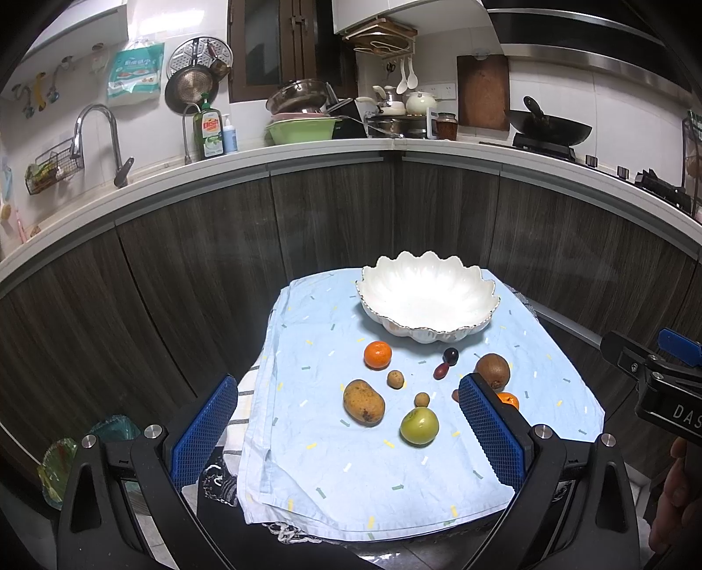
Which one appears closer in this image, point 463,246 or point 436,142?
point 436,142

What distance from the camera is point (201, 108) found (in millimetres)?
727

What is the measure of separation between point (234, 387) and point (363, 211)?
81.3 cm

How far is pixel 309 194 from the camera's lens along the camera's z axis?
2.293 ft

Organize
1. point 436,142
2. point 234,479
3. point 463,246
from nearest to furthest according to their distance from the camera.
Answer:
point 234,479, point 436,142, point 463,246

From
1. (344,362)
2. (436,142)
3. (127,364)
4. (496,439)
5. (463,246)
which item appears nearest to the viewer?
(496,439)

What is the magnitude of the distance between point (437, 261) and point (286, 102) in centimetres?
83.1

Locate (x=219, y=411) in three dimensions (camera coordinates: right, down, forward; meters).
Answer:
(-0.049, 0.042, 0.087)

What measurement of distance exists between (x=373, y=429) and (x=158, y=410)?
70.8 centimetres

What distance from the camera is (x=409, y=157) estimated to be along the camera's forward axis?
77.1cm

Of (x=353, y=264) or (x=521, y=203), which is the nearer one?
(x=521, y=203)

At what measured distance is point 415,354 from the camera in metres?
0.453

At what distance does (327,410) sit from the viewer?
0.364m

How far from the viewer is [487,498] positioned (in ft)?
0.732

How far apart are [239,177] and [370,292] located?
0.409 meters

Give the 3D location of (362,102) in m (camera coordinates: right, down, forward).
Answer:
(0.068, -0.987, 1.095)

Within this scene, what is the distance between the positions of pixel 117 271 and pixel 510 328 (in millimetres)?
866

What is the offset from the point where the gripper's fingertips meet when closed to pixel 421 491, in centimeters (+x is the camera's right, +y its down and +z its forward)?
(8.5, 19.0, 11.8)

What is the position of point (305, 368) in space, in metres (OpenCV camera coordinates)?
(-0.071, 0.115, 0.432)

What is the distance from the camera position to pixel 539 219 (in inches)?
20.71

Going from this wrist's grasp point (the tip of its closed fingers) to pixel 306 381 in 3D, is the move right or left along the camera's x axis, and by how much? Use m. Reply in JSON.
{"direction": "left", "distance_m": 0.065}

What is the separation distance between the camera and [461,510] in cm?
21.9

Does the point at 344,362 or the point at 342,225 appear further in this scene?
the point at 342,225

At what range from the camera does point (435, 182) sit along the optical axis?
0.736m

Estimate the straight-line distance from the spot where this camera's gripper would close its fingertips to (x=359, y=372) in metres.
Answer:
0.305

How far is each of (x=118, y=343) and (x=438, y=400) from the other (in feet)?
2.401

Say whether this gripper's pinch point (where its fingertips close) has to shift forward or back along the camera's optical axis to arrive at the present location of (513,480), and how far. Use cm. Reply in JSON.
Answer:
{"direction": "back", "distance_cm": 7.4}
